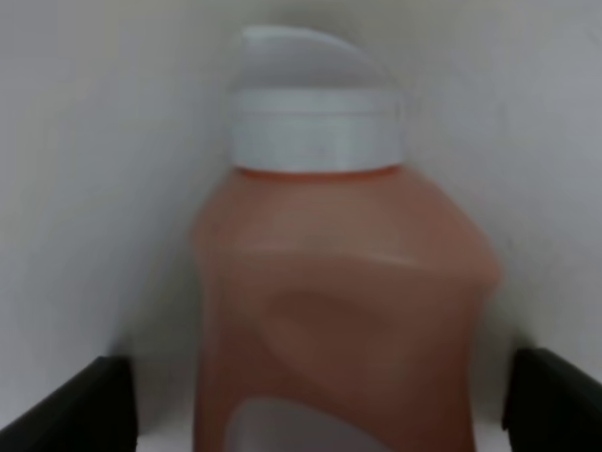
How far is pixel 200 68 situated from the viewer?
0.103 meters

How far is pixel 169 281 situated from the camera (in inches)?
4.35

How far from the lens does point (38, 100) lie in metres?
0.102

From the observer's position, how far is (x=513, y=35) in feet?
0.339

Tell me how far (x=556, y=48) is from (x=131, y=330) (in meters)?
0.094

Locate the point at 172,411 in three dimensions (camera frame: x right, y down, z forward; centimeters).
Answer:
(-2.5, 3.7, 11.6)

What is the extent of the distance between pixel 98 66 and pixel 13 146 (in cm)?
2.1

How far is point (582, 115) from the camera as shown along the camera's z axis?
10.7 cm

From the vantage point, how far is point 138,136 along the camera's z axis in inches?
4.11

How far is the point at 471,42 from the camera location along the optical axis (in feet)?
0.339

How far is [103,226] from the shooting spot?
0.107m

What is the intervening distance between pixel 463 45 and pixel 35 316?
0.304ft

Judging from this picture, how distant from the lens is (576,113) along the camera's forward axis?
0.107 m

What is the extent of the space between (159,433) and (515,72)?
0.097 metres

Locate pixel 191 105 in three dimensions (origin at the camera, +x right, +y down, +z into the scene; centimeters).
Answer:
(-2.0, -2.2, 10.4)

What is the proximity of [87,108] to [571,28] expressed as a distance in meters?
0.087

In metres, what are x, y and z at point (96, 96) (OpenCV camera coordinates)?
(-0.036, -0.023, 0.103)

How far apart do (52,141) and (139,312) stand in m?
0.035
